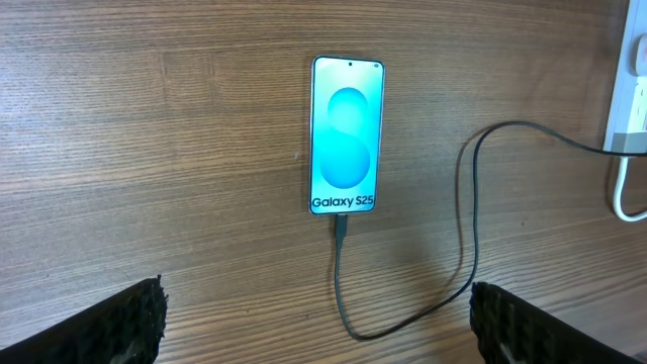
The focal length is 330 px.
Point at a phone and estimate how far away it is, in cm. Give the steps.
Location: (347, 94)
Opposite edges: (340, 212), (349, 58)
Apparent size = √((349 - 340)² + (212 - 58)²) = 154 px
Physical size ≈ 14.3 cm
Distance from the camera = focal length × physical size / apparent size = 330 × 14.3 / 154 = 30.6 cm
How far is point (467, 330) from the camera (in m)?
0.43
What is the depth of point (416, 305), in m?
0.39
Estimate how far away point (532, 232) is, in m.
0.43
